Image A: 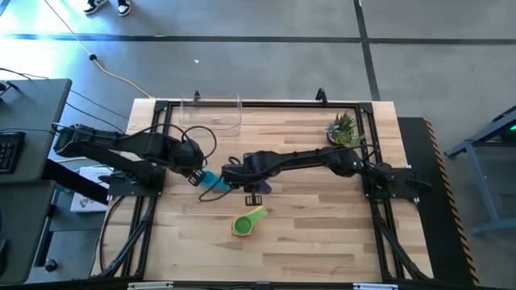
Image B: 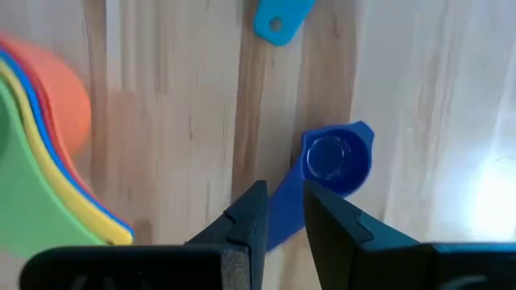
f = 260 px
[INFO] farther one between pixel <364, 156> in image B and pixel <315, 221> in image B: pixel <364, 156> in image B
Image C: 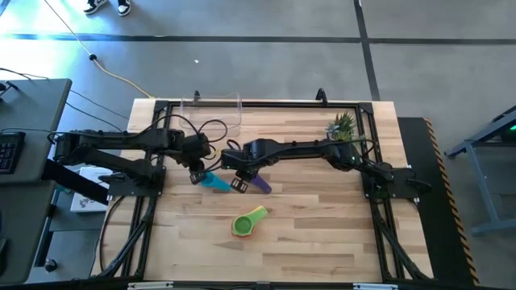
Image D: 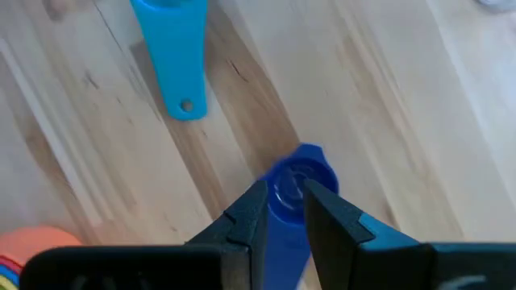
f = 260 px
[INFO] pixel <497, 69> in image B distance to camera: 217mm
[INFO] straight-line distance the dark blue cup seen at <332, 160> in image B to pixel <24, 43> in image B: 215mm
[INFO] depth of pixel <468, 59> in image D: 204mm
